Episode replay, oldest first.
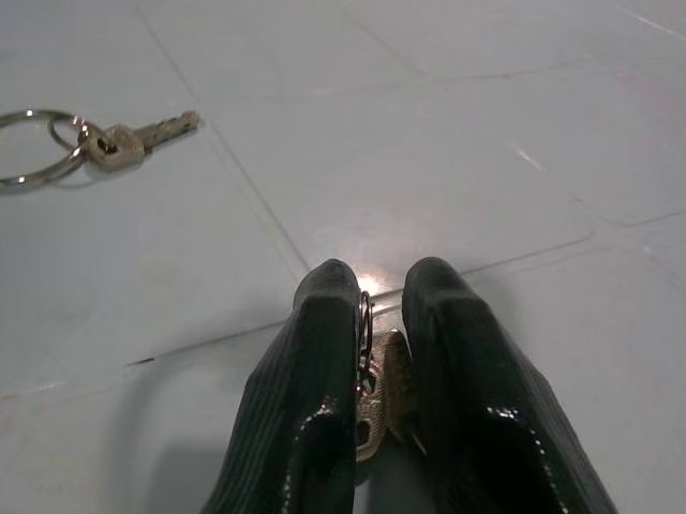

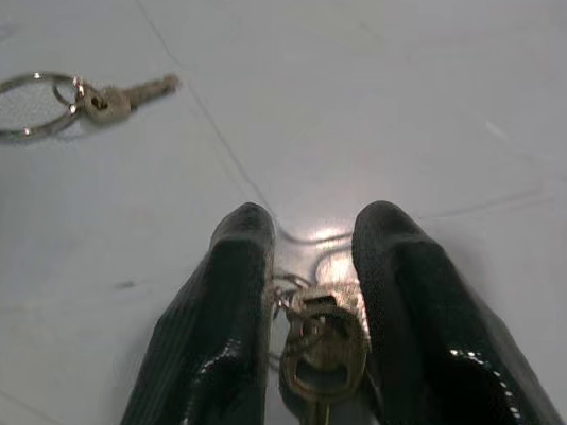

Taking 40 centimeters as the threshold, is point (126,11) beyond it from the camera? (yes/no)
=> no
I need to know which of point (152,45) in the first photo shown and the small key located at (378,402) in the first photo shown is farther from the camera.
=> point (152,45) in the first photo shown
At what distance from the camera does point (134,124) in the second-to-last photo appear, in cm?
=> 17.3
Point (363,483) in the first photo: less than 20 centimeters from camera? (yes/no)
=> yes
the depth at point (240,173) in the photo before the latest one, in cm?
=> 16.2
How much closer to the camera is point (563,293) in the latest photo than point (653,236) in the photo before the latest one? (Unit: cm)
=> 2.6
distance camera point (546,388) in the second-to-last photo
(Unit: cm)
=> 6.4
